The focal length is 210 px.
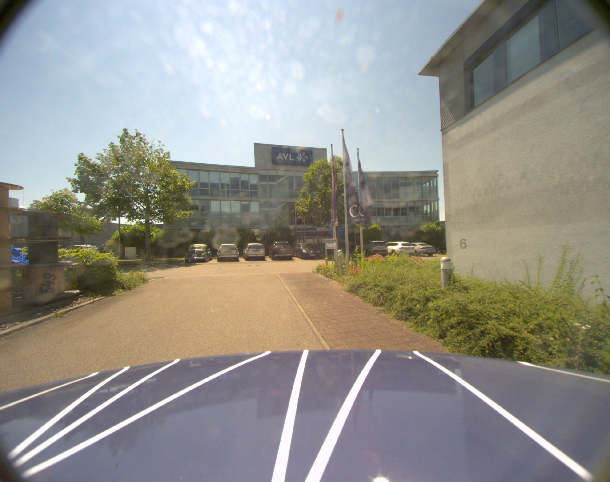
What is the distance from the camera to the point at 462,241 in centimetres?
836

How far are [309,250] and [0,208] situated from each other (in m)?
16.5

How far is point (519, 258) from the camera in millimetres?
6456

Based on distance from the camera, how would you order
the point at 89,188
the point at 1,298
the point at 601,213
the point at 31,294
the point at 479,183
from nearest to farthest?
the point at 1,298, the point at 601,213, the point at 31,294, the point at 479,183, the point at 89,188

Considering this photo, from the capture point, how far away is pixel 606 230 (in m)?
4.76

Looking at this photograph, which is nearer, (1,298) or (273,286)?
(1,298)

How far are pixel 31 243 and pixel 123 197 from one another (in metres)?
11.8

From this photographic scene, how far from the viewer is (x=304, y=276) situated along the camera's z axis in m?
10.6

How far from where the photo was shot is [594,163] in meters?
4.90

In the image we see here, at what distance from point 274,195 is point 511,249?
2733 cm

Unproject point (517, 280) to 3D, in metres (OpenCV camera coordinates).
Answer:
(6.44, 1.13, 6.54)

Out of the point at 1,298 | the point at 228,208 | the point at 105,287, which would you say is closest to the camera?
the point at 1,298

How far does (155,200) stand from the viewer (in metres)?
18.4

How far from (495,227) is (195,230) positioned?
2820 centimetres

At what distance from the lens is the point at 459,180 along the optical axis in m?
8.38

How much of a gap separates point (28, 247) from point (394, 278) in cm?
914

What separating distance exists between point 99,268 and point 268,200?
75.1 ft

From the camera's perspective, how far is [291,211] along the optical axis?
34.1 metres

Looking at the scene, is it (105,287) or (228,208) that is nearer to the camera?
(105,287)

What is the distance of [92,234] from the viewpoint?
22307 mm

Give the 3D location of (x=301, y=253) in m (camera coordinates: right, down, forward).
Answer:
(-0.44, 0.94, 19.58)

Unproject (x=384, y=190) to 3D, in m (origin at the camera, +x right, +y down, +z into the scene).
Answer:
(11.56, -7.74, 31.48)

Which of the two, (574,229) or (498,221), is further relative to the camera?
(498,221)
